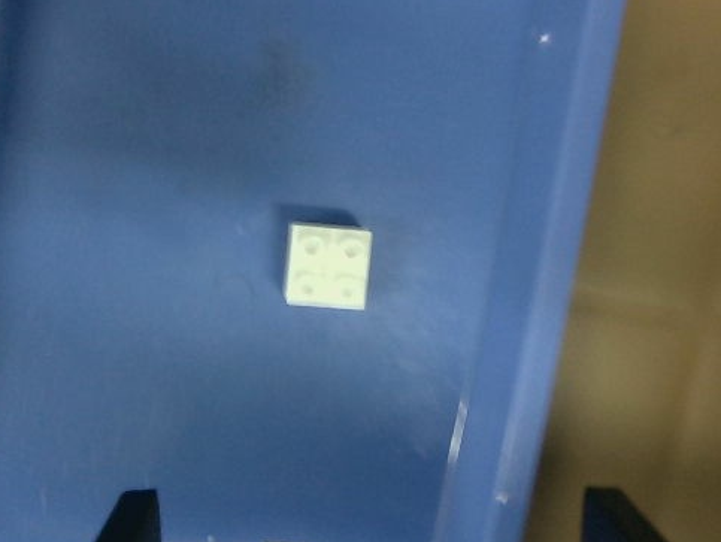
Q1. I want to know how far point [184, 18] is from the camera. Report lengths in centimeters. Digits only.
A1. 27.5

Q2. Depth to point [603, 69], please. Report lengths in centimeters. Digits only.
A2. 27.9

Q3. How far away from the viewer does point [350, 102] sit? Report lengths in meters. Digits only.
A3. 0.290

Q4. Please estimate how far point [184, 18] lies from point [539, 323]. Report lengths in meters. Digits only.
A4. 0.190

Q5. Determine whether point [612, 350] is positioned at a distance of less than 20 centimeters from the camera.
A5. nope

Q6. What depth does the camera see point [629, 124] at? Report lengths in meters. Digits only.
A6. 0.315

